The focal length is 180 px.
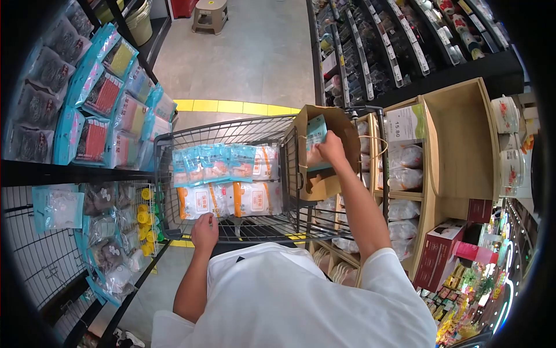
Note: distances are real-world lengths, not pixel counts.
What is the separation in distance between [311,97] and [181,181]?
1.26 m

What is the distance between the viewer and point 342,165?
16.55 inches

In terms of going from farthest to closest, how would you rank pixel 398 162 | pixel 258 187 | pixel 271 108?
pixel 271 108
pixel 258 187
pixel 398 162

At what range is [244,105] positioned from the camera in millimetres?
1301

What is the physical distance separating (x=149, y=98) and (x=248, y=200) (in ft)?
2.42

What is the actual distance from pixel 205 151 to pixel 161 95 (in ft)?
1.53

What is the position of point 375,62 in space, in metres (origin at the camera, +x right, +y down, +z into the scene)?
(0.620, -0.660, 0.783)

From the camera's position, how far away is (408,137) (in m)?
0.55

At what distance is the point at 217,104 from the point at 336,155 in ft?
3.64

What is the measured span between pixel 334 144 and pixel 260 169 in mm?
462

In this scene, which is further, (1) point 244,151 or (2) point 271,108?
(2) point 271,108

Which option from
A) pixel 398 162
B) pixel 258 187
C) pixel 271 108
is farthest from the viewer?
pixel 271 108

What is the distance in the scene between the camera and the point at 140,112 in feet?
1.93

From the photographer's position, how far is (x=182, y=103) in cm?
116.6

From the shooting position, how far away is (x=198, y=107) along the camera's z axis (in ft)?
3.94

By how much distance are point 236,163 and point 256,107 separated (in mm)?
706

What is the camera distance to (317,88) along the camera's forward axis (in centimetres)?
140.7

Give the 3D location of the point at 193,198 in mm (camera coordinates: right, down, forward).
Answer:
(-342, 110, 710)

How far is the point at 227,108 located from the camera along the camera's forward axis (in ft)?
4.13

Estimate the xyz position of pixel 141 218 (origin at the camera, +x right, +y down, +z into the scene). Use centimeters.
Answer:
(-68.8, 24.0, 72.9)

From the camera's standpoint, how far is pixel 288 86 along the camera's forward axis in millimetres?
1410

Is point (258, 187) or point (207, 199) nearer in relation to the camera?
point (207, 199)
